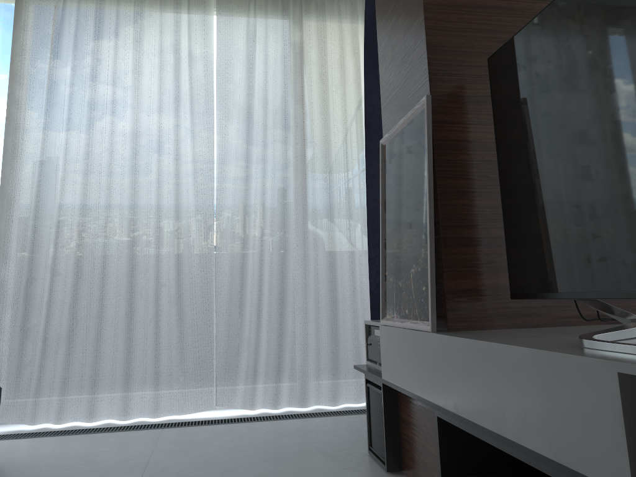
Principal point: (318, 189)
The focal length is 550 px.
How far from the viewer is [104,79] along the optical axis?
127 inches

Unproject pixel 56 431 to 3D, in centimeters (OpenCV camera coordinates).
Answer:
(-129, 119, 271)

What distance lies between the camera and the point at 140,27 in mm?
3268

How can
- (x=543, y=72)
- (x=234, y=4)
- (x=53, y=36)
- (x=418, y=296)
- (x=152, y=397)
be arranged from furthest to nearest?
(x=234, y=4), (x=53, y=36), (x=152, y=397), (x=418, y=296), (x=543, y=72)

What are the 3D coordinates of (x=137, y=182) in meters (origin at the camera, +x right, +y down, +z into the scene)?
(-1.02, -0.04, 3.09)

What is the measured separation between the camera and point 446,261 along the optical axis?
5.20ft

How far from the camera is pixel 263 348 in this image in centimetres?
309

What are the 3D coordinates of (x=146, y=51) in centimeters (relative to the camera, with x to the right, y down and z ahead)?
(-103, -83, 330)

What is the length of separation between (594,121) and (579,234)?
250 mm

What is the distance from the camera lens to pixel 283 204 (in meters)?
3.22

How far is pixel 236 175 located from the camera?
10.7 ft

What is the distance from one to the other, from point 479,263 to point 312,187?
1.83 m

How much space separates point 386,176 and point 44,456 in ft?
5.99

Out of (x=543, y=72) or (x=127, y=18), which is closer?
(x=543, y=72)

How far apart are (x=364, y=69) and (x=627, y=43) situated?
248cm

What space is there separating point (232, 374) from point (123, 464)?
0.93m

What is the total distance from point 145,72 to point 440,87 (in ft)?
7.04

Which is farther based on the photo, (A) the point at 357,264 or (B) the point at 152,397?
(A) the point at 357,264

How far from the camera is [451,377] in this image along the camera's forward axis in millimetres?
1389

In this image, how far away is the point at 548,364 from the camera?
0.98 meters

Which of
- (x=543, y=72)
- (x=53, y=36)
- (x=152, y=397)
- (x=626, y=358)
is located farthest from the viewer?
(x=53, y=36)

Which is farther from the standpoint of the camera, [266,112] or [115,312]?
[266,112]

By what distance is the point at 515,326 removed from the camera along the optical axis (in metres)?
1.58
